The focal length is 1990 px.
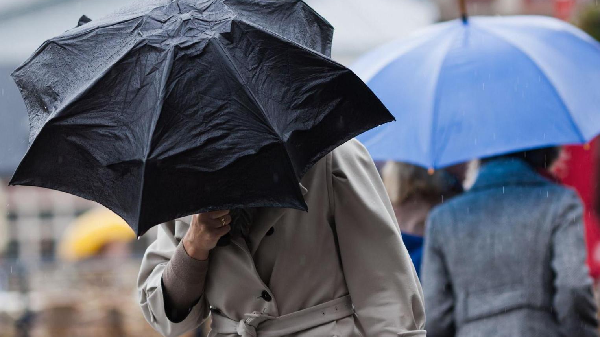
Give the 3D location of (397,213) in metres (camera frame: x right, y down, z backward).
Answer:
(0.43, 0.20, -8.85)

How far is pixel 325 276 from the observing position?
5.29 meters

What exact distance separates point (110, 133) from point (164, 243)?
3.49 ft

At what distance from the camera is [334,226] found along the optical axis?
5.38 meters

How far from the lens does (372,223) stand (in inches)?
208

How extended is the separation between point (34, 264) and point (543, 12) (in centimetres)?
1495

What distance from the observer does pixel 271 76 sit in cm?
476

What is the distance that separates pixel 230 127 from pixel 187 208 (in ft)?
0.70

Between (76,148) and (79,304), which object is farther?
(79,304)

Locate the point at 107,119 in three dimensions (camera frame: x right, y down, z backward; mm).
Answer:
(-453, -116, -4672)

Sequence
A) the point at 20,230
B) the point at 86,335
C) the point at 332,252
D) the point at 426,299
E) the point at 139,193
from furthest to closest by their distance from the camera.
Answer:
the point at 20,230, the point at 86,335, the point at 426,299, the point at 332,252, the point at 139,193

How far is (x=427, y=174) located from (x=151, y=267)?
133 inches

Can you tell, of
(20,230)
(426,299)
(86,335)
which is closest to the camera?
(426,299)

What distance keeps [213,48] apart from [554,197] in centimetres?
323

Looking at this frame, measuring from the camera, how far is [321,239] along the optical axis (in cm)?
529

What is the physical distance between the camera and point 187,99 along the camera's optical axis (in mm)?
4560

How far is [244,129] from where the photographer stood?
14.9 ft

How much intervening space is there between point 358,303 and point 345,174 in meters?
0.34

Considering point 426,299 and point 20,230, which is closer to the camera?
point 426,299

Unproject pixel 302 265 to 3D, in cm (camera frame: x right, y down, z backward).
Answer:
(1, 26, -525)

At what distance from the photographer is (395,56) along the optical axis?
8464mm

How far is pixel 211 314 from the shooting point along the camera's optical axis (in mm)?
5542

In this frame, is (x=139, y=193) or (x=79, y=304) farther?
(x=79, y=304)
